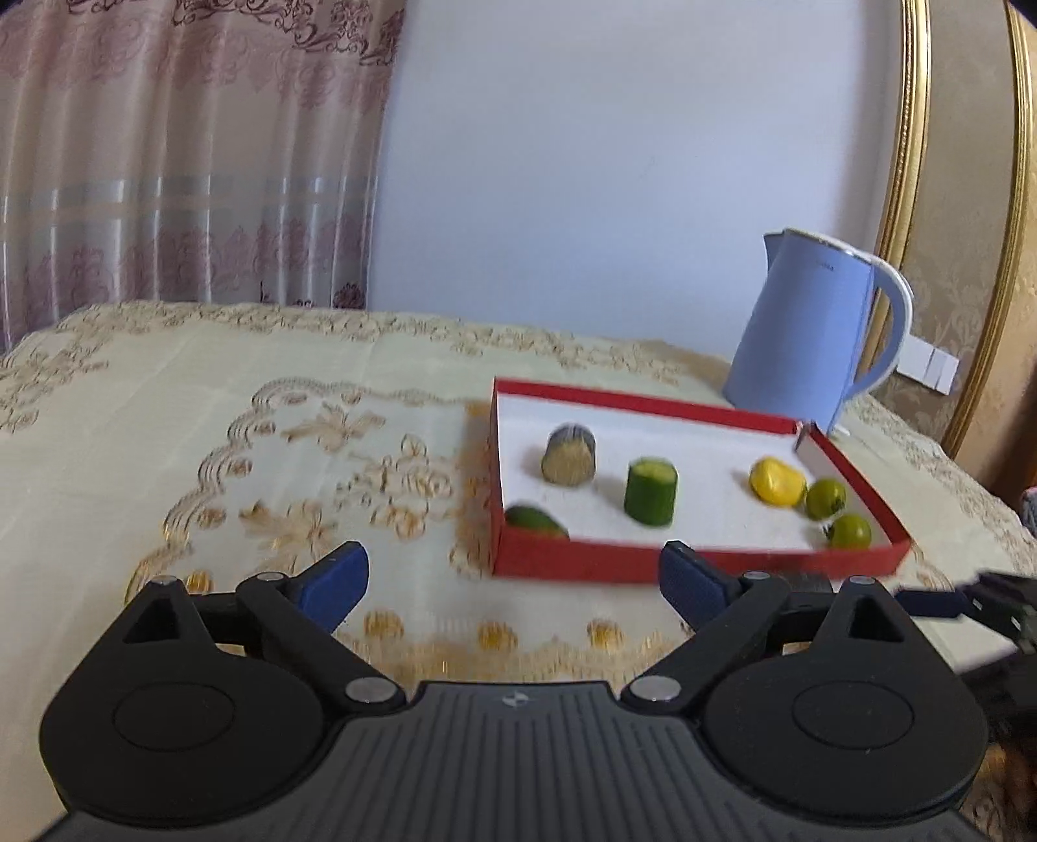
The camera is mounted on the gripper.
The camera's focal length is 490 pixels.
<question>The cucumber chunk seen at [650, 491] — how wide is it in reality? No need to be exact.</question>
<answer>3 cm</answer>
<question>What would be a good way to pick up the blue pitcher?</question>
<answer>Grip it by its handle</answer>
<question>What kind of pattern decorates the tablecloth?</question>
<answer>Golden flowers and leaves</answer>
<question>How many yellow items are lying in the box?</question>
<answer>One</answer>
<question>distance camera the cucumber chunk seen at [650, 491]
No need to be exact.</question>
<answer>29 cm</answer>
